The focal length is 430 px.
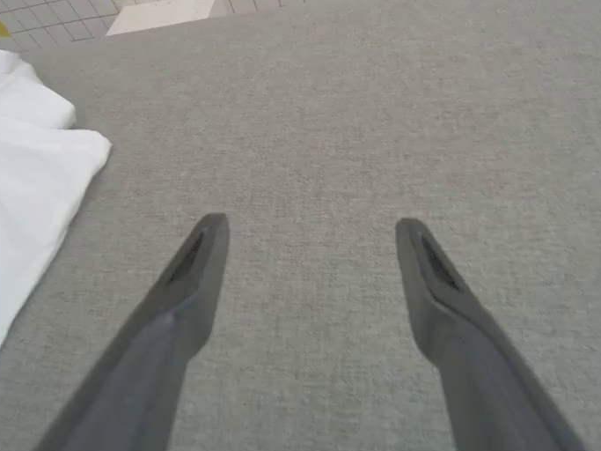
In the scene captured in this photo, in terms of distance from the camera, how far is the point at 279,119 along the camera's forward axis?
0.242 meters

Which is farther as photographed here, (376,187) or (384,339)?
(376,187)

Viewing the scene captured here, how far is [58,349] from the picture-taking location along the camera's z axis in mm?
190

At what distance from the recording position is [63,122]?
0.267 meters

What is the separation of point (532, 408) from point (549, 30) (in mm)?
254

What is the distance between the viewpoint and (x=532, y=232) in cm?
17.8

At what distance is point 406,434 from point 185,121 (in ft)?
0.653

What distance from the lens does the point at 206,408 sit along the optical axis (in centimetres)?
16.3

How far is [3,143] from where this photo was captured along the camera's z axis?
0.240 metres

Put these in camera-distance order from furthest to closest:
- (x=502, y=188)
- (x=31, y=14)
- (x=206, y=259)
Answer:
(x=31, y=14) > (x=502, y=188) > (x=206, y=259)

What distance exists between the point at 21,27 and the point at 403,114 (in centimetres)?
105.0

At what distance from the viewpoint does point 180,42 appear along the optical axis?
0.315 metres

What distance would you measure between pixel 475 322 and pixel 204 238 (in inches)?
2.32

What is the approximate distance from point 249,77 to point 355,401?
199 millimetres

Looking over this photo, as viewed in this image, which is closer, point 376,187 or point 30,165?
point 376,187

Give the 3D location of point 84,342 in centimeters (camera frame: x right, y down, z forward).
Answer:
(-9.3, 5.0, 18.9)

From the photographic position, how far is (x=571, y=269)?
168mm

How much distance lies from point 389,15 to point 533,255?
0.626 ft

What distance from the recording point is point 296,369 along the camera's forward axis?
0.544 ft

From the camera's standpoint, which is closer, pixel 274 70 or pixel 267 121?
pixel 267 121

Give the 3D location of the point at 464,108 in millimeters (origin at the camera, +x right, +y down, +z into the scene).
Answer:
(85, -60, 220)

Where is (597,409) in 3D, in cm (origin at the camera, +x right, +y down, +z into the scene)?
(9.7, 6.0, 14.4)

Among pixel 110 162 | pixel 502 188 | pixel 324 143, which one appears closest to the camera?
pixel 502 188
